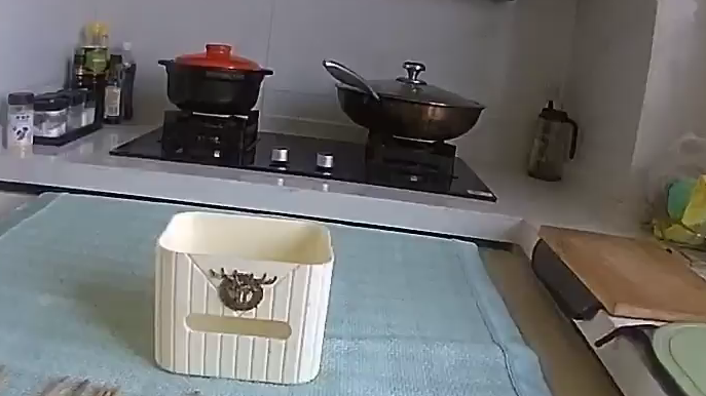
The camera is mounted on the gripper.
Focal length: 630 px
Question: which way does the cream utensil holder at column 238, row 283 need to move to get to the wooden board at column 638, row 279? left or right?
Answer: Right

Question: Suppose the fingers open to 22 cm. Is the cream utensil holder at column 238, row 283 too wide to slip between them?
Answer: No

